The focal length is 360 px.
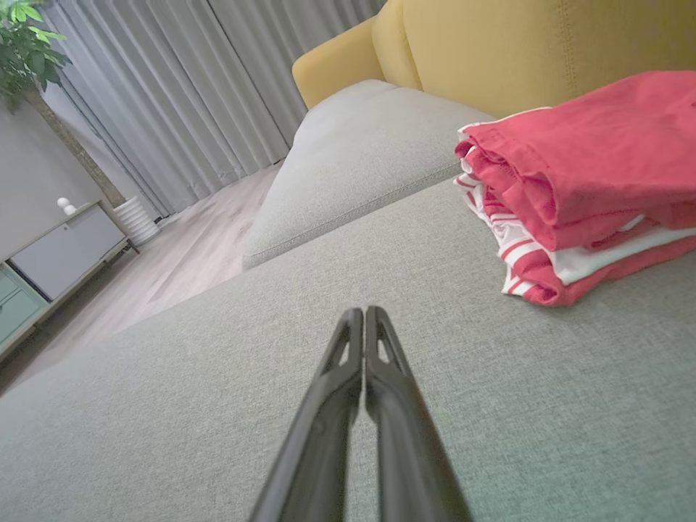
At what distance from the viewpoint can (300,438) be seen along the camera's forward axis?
6.2 centimetres

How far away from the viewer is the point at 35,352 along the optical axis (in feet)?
6.49

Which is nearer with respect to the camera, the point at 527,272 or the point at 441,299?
the point at 527,272

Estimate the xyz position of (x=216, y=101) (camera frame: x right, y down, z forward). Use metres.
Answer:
(-1.206, -1.463, 3.420)

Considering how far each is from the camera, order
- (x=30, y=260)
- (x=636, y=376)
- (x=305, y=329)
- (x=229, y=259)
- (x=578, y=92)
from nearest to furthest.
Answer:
(x=636, y=376) → (x=305, y=329) → (x=578, y=92) → (x=229, y=259) → (x=30, y=260)

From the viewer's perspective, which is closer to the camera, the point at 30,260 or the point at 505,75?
the point at 505,75

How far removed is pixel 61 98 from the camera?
3247 millimetres

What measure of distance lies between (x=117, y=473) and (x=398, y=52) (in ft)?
5.68

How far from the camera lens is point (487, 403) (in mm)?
164

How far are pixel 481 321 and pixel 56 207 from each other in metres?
3.39

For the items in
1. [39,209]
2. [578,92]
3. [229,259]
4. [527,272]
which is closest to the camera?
[527,272]

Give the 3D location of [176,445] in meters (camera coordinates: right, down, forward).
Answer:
(-0.114, 0.122, 0.229)

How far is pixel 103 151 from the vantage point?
349.4cm

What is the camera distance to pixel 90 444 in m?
0.27

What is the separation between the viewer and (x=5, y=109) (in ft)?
8.68

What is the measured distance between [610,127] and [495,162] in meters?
0.06

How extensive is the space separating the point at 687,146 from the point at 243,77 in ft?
12.15

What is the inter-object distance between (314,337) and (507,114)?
620 millimetres

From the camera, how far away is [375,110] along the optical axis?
1079 mm

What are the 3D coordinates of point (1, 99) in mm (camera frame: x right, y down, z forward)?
(-2504, -1170, 2629)

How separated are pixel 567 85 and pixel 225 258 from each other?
1.63 m

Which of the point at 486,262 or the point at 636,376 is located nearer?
the point at 636,376

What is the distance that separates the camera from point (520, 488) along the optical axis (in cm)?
13.2
